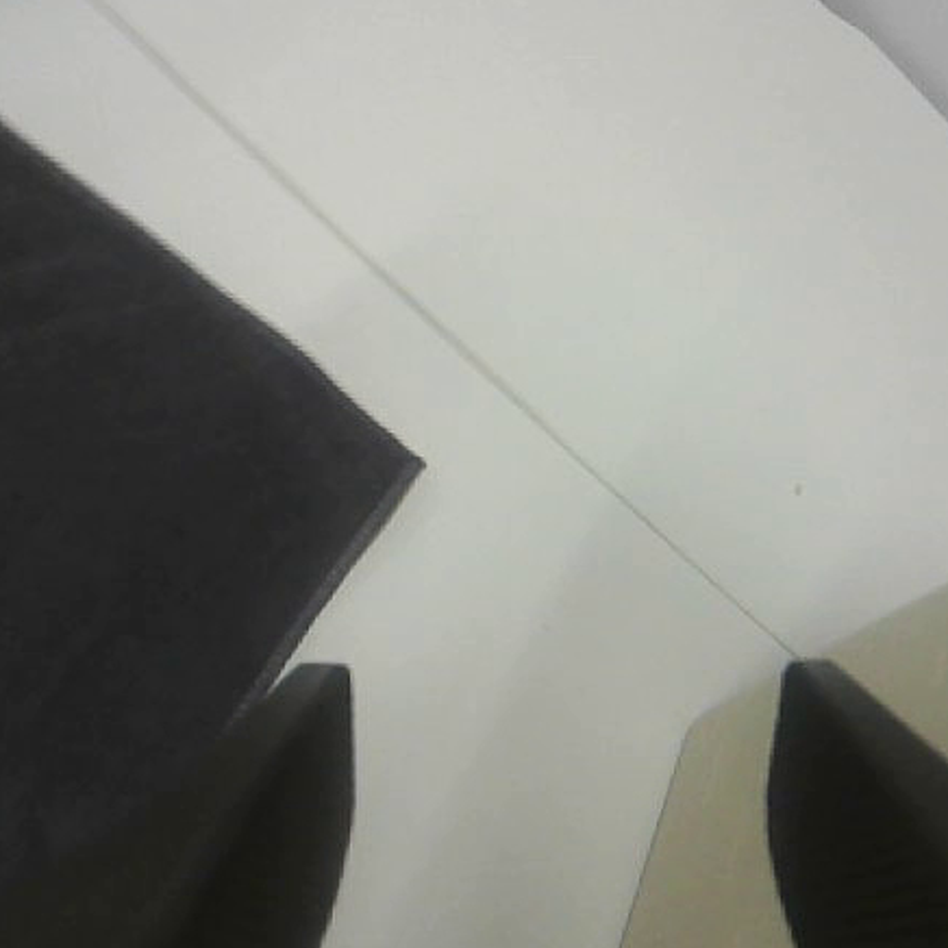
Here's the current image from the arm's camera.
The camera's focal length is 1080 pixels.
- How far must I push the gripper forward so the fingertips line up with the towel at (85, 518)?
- Approximately 9.4 in.
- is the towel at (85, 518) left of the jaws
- Yes.
